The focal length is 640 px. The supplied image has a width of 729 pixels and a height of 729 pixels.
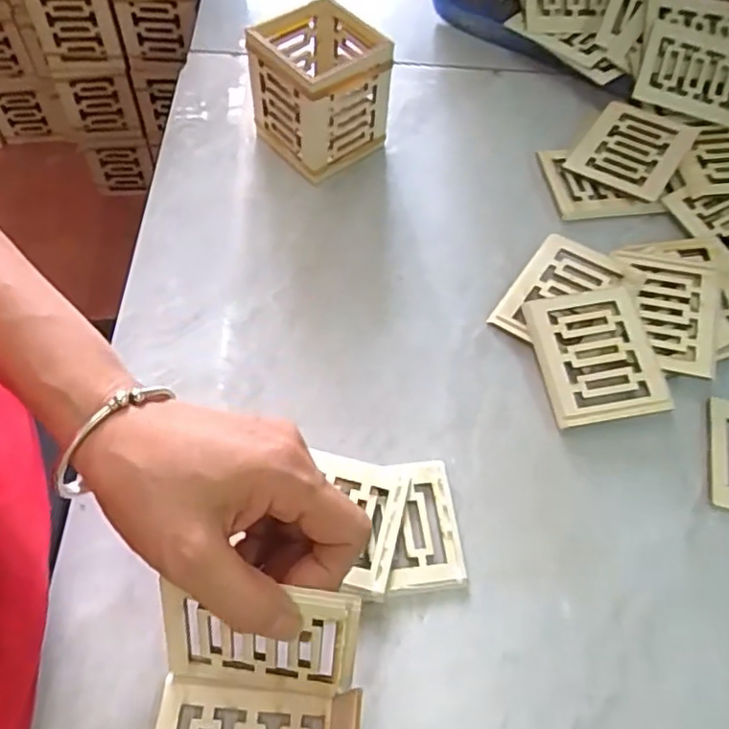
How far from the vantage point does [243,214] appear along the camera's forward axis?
43.3cm

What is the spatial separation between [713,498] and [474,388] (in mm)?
140

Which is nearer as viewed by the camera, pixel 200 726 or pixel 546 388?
pixel 200 726

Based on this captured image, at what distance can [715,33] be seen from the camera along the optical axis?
1.557 ft

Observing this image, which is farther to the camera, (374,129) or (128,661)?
(374,129)

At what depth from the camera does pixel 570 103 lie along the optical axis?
19.53 inches

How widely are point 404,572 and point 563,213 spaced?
26.5 cm

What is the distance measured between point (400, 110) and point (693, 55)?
21.7cm

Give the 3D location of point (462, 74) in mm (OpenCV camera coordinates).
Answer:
(78, -231, 510)

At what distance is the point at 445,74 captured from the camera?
0.508 metres

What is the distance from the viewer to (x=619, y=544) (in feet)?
1.079

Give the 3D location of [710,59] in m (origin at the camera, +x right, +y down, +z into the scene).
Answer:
(0.254, -0.224, 0.471)

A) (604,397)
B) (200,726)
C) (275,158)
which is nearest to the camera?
(200,726)

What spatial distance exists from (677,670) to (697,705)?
15mm

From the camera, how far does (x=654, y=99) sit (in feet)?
1.529

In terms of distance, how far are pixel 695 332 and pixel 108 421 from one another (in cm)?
32.6

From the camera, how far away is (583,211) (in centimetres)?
44.0

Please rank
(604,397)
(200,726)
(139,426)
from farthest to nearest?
1. (604,397)
2. (200,726)
3. (139,426)

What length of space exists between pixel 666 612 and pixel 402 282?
0.234 metres

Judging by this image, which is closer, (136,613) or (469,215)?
(136,613)

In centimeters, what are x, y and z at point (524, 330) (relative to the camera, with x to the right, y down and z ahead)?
(9.7, -2.1, 38.8)

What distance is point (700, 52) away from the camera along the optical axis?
47.0cm

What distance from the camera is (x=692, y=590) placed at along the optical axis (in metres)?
0.320
